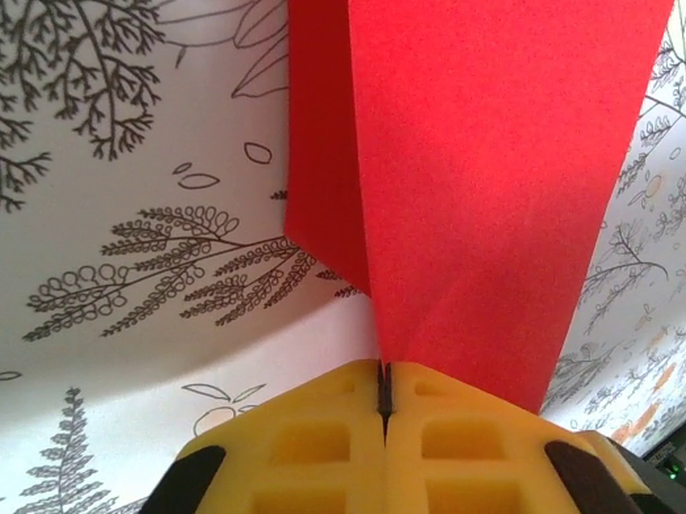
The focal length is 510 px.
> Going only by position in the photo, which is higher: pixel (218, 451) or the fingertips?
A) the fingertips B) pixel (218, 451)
A) the fingertips
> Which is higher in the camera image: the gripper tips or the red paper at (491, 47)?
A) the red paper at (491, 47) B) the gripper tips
A) the red paper at (491, 47)
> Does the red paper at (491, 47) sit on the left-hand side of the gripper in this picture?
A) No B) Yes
A) No
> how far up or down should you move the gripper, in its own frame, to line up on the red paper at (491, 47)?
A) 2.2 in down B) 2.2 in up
B) 2.2 in up
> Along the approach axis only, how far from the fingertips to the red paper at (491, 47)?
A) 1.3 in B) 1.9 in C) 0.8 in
A) 1.3 in
